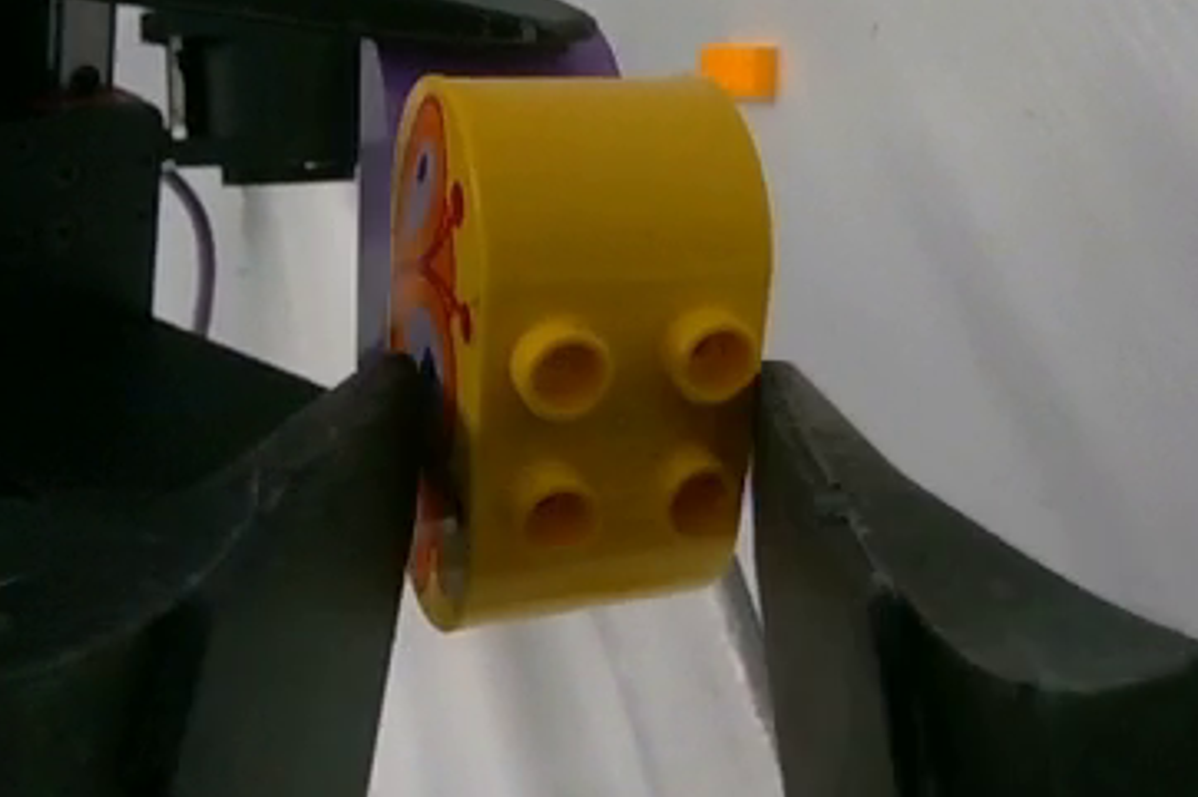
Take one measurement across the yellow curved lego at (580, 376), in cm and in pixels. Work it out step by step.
True size ≈ 5.6 cm
Endpoints: (580, 81), (580, 603)
Size in pixels = 603 − 81 = 522 px
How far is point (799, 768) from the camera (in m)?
0.11
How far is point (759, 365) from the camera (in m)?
0.14
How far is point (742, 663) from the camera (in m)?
0.44
